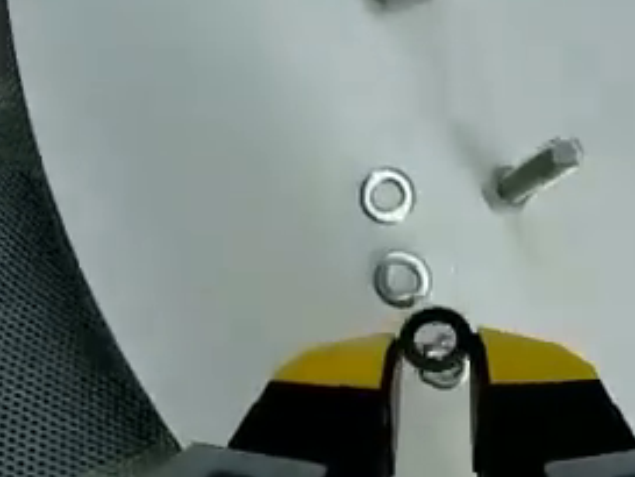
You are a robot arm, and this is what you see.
Find the real distance, not the image one, between the point at (x=36, y=36) and the washer at (x=436, y=345). Measure in millimeters. Just the number. 223
Next, the distance between the point at (x=526, y=119) and the point at (x=391, y=164). Measure in millimeters. Just the number. 55
What is the distance between the camera and the point at (x=433, y=345), in millimeters? Just the number. 129
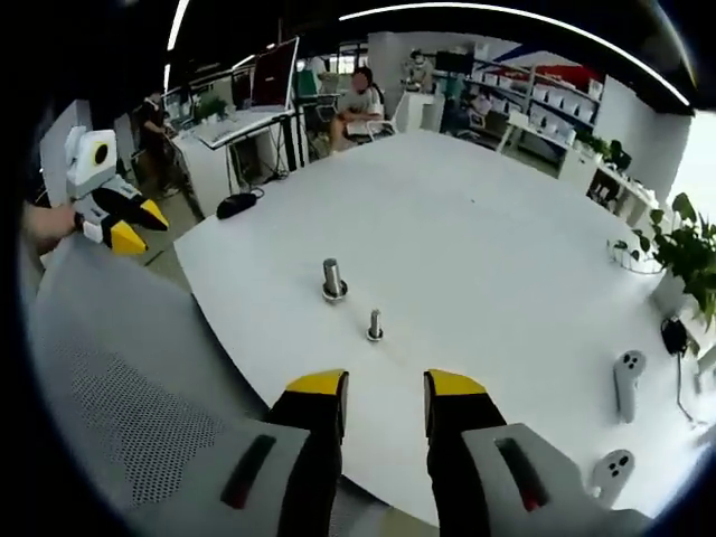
Find the real distance, not the image one, between the shorter stud at (x=374, y=326) and the point at (x=536, y=347). Measure in millimeters. Just the number. 244
Next, the distance between the taller threaded stud at (x=332, y=279) and the point at (x=272, y=264). Measure in millimeters. Just the number. 147
What is the distance between the camera and the point at (x=401, y=153), in millimeters? Just the number. 773
